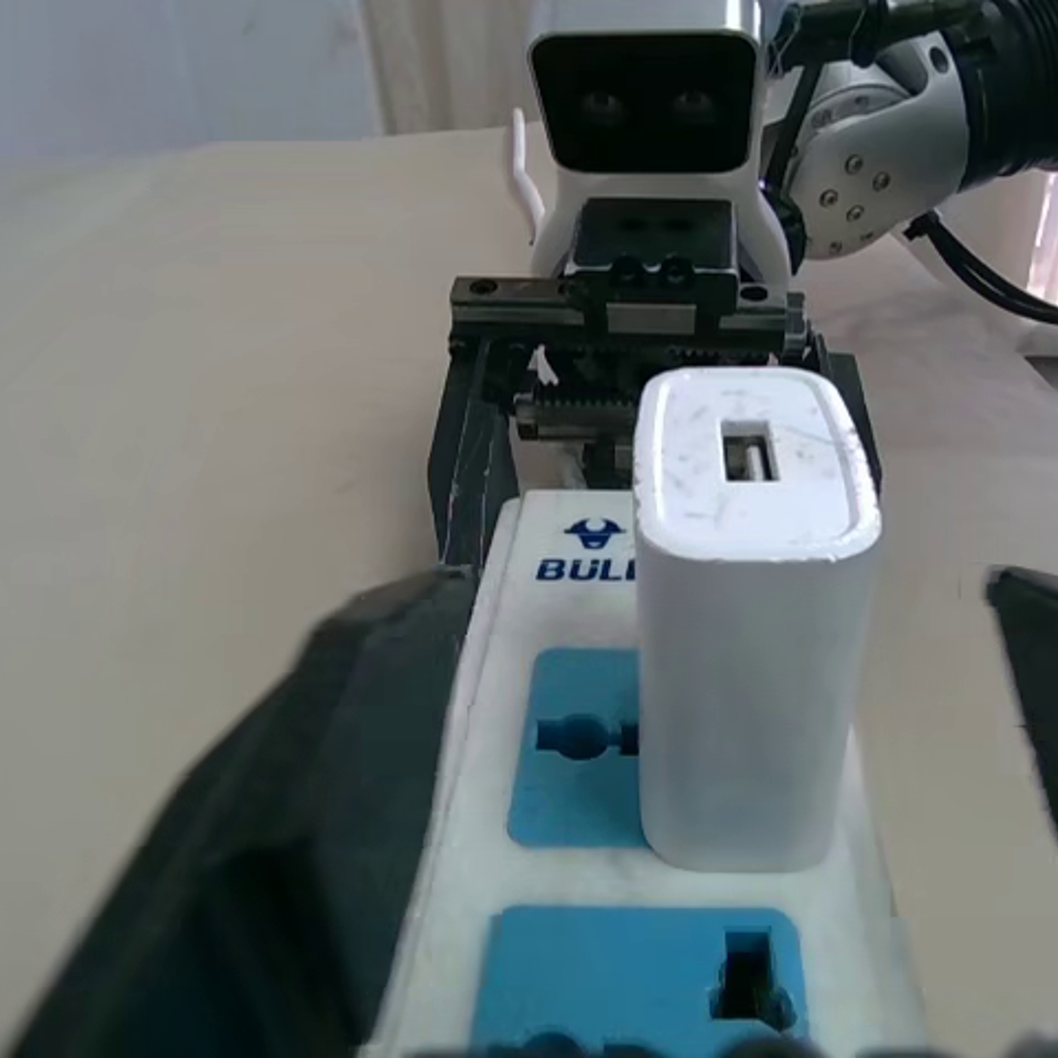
Query: Set the gripper width for the charger at 750,616: how wide is it?
Result: ~2.1 cm
Query: How long is the charger at 750,616 at its longest point?
Result: ~5.9 cm
Query: Say the depth of the charger at 750,616.
Result: ~8.1 cm
